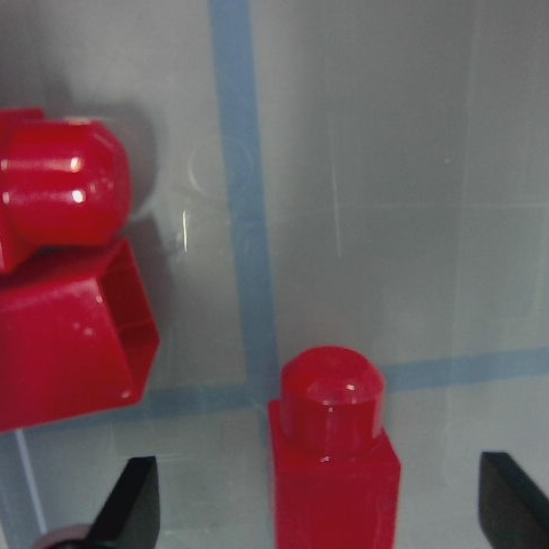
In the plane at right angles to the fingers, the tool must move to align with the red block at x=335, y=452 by 3 millimeters right and 17 millimeters up.
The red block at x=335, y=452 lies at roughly 132 millimeters from the camera.
